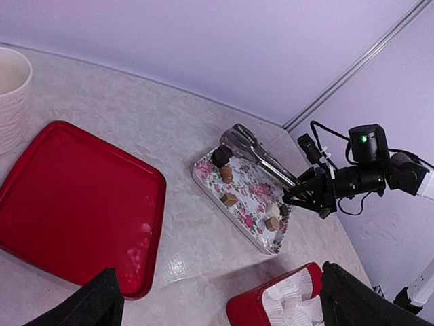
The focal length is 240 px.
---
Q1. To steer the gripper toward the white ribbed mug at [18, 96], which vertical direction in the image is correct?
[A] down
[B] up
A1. B

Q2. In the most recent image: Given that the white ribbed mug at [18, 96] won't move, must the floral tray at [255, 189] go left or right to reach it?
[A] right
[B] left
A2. B

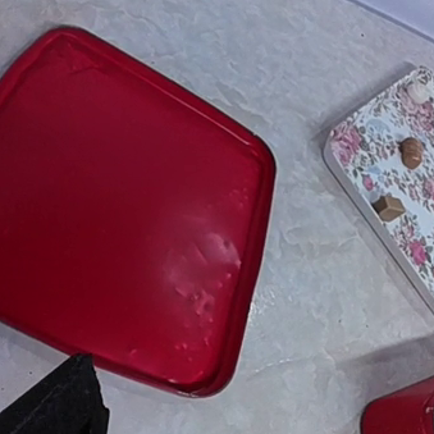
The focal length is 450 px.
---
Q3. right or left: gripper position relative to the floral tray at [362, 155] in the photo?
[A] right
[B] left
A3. B

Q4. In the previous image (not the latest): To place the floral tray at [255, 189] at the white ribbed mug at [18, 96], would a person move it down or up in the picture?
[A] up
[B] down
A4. A

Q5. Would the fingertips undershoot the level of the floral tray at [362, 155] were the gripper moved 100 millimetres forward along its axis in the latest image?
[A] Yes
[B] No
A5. A

